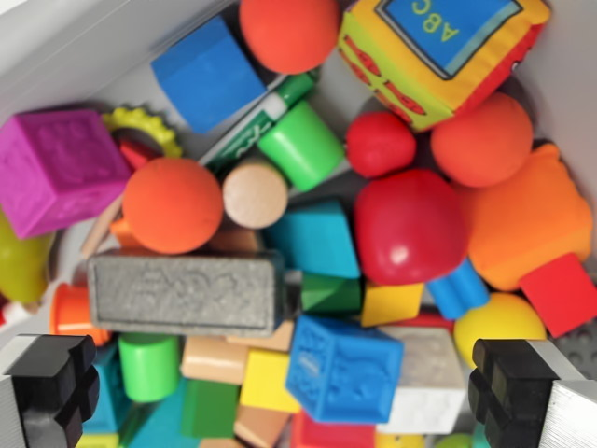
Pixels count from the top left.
Is it the purple cube seen at (x=62, y=165) or the red block seen at (x=558, y=288) that's farther from the camera? Answer in a sentence.
I'd go with the red block.
Any idea how wide the grey felt eraser seen at (x=145, y=291) is? Answer in centimeters. Tell me briefly.
About 5.2 centimetres across.
Depth estimate for the grey felt eraser seen at (x=145, y=291), please. Answer in centimeters. Tell me briefly.
Around 31.0 centimetres.
What would the grey felt eraser seen at (x=145, y=291) measure tip to tip? Answer in centimeters. Tell me briefly.
Roughly 13.0 centimetres.
